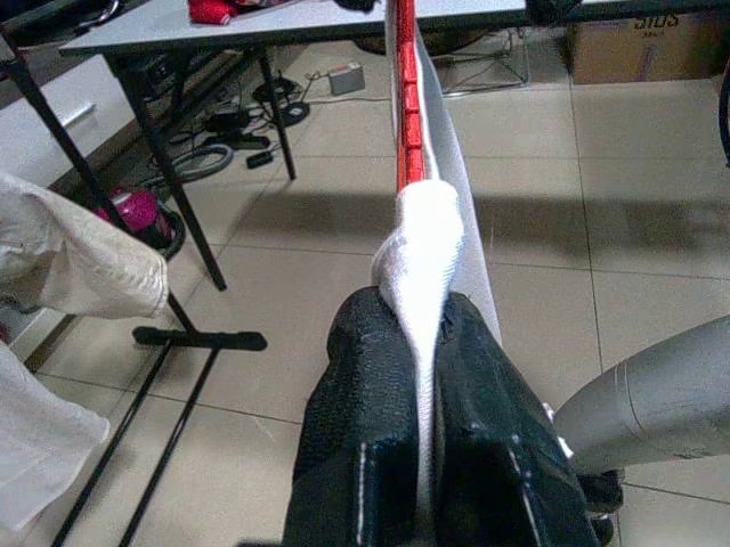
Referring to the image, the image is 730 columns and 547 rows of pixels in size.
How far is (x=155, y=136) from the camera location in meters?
0.997

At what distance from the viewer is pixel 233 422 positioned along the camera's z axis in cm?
100.1

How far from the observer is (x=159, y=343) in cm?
116.1

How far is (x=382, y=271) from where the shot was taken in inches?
3.13

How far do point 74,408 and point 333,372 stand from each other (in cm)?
80.7

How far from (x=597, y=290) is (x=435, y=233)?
1222 mm

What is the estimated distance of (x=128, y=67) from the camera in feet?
2.949

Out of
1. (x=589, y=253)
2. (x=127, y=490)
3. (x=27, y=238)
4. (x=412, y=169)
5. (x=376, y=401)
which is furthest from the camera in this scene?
(x=589, y=253)

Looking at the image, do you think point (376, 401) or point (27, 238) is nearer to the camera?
point (376, 401)

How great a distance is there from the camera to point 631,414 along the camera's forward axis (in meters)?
0.428

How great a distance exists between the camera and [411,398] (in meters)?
0.063

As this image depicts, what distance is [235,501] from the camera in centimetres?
88.4

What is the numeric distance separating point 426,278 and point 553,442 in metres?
0.029

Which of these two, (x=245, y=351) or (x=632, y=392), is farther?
(x=245, y=351)

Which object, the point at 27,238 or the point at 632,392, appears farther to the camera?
the point at 27,238

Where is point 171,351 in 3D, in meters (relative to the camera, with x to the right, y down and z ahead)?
(-0.489, 0.187, 1.149)

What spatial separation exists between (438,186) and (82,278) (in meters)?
0.737

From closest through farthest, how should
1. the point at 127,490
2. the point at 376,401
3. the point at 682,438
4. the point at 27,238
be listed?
the point at 376,401, the point at 682,438, the point at 27,238, the point at 127,490

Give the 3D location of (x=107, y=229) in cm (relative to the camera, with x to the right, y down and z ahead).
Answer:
(-38.1, -6.9, 67.4)

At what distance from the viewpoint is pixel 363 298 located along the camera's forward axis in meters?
0.082

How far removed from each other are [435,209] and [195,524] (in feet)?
3.201

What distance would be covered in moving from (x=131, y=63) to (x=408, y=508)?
3.480 ft

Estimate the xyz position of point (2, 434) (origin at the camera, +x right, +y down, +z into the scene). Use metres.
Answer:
(-0.505, 0.218, 0.638)
